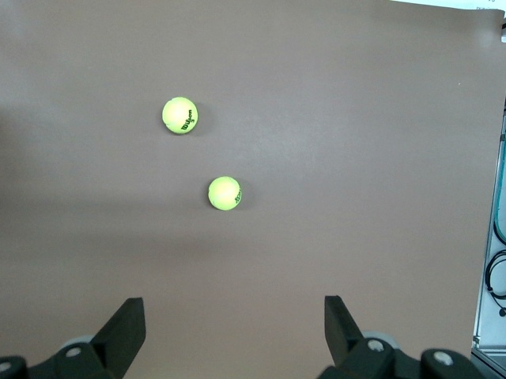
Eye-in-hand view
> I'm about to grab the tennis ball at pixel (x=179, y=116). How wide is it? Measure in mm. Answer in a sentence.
A grasp on the tennis ball at pixel (x=179, y=116) requires a jaw opening of about 66 mm.
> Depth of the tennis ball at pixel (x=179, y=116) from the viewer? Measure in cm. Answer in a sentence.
The z-distance from the camera to the tennis ball at pixel (x=179, y=116) is 57.3 cm.
